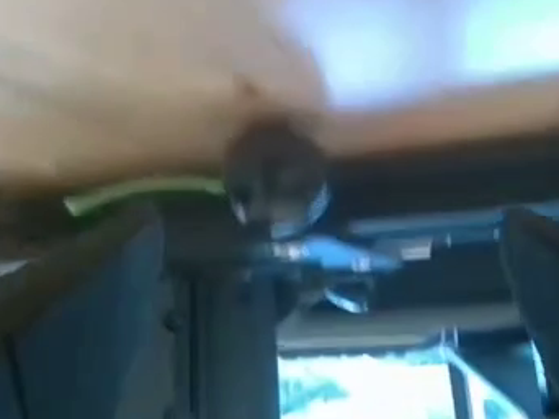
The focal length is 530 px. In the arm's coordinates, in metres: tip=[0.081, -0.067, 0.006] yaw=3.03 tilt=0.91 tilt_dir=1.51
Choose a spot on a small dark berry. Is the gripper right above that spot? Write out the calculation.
Small dark berry: at (277, 177)
Where the gripper would land: (328, 157)
Gap right in the picture: about -0.011 m
Gap up in the picture: about 0.000 m
Picture right, in the arm's axes = (cos(yaw), sin(yaw)) = (cos(3.03), sin(3.03)) = (-0.994, 0.111)
Picture up, in the arm's axes = (-sin(yaw), cos(yaw)) = (-0.111, -0.994)
Move = gap right * picture right + gap up * picture up = -0.011 * (-0.994, 0.111) + 0.000 * (-0.111, -0.994) = (0.011, -0.001) m
Target = tip + move = (0.081, -0.067) + (0.011, -0.001) = (0.092, -0.068) m
Distance to move = sqrt(0.011^2 + (-0.001)^2) = 0.011 m
Lined up (within 0.02 m)? 0.011 < 0.02, so yes
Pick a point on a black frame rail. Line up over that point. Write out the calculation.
Black frame rail: at (414, 228)
Where the gripper would land: (328, 157)
Gap right in the picture: about 0.025 m
Gap up in the picture: about -0.037 m
Picture right, in the arm's axes = (cos(yaw), sin(yaw)) = (cos(3.03), sin(3.03)) = (-0.994, 0.111)
Picture up, in the arm's axes = (-sin(yaw), cos(yaw)) = (-0.111, -0.994)
Move = gap right * picture right + gap up * picture up = 0.025 * (-0.994, 0.111) + (-0.037) * (-0.111, -0.994) = (-0.021, 0.040) m
Target = tip + move = (0.081, -0.067) + (-0.021, 0.040) = (0.060, -0.027) m
Distance to move = sqrt((-0.021)^2 + 0.040^2) = 0.045 m
Already lined up (within 0.02 m)? 0.045 >= 0.02, so no
